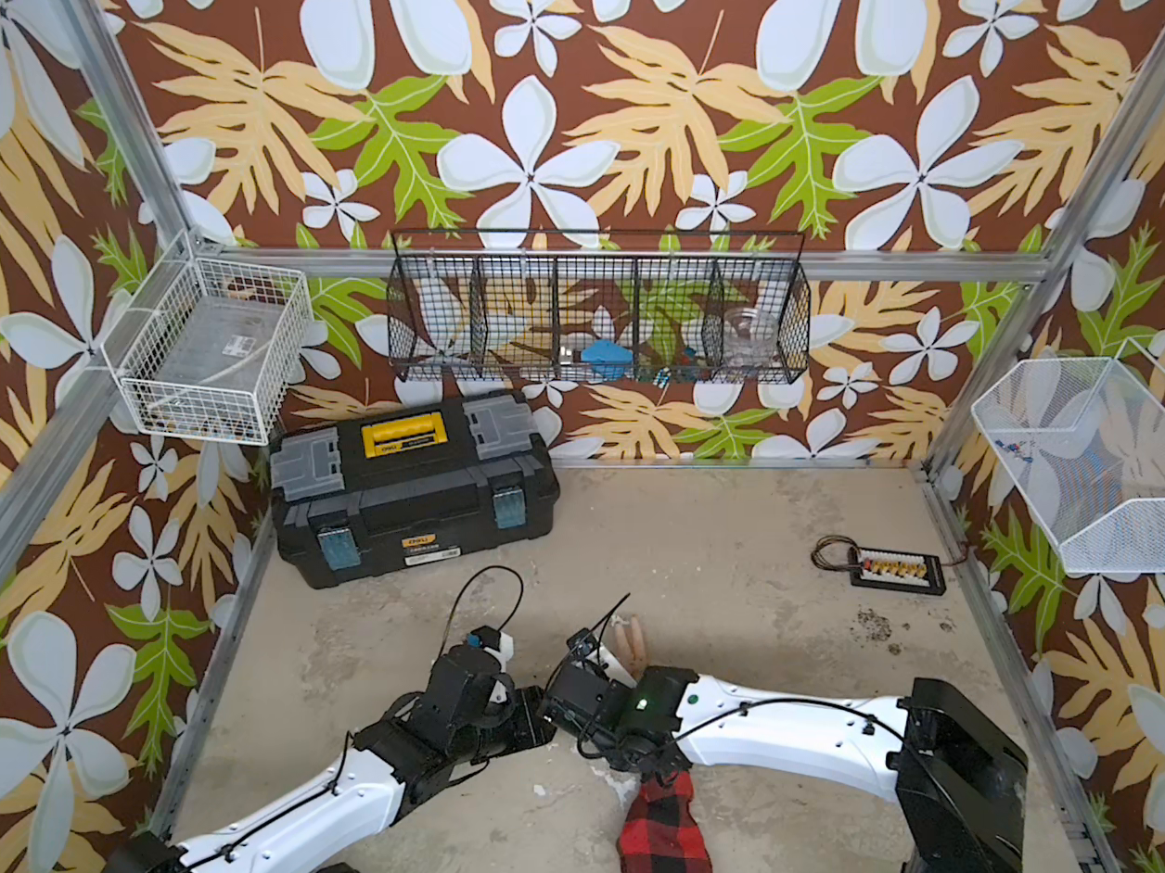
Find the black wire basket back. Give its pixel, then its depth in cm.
(531, 303), 100.3 cm
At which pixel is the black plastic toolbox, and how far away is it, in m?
(413, 487), 0.970 m
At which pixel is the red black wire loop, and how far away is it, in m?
(853, 563), 1.083 m
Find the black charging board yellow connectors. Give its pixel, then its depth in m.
(880, 568), 1.065 m
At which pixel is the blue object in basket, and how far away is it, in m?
(610, 361), 0.954 m
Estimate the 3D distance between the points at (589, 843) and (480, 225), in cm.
81.6
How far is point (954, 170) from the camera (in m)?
0.869
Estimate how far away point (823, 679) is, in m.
0.971
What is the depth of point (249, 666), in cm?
99.9
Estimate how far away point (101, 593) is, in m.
0.773
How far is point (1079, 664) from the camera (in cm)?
91.0
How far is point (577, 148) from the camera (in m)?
0.846
